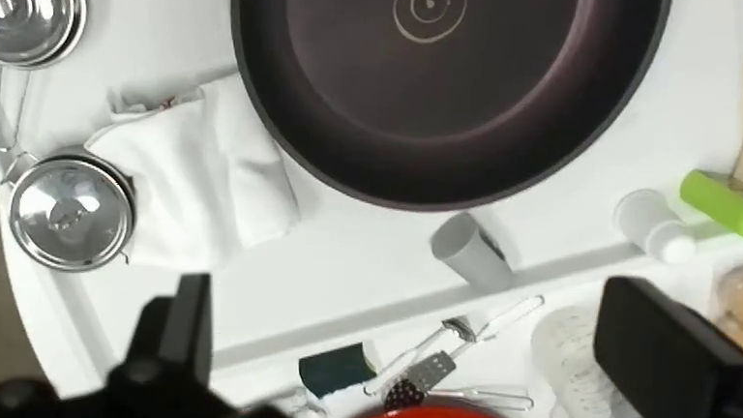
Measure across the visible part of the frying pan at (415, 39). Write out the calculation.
True size ≈ 29.8 cm
Endpoints: (234, 39), (658, 39)
Size in pixels = 658 − 234 = 424 px
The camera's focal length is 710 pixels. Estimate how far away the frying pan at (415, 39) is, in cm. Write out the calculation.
Depth = focal length × true size ÷ size in pixels = 710 × 29.8 ÷ 424 = 49.9 cm
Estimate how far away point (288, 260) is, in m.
0.651
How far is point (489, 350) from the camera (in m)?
0.685
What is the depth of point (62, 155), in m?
0.571
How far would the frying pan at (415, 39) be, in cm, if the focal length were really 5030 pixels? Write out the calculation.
Depth = focal length × true size ÷ size in pixels = 5030 × 29.8 ÷ 424 = 353.5 cm
